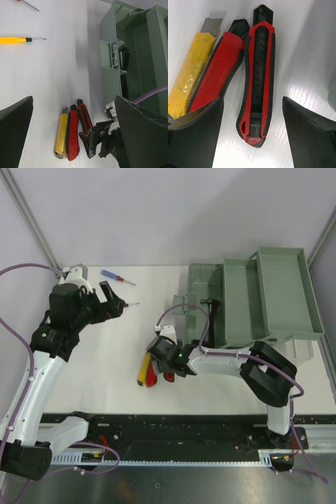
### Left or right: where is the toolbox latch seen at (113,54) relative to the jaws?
Right.

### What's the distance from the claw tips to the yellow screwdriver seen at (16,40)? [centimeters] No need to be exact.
35 cm.

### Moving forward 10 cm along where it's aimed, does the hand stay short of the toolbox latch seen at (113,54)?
Yep.

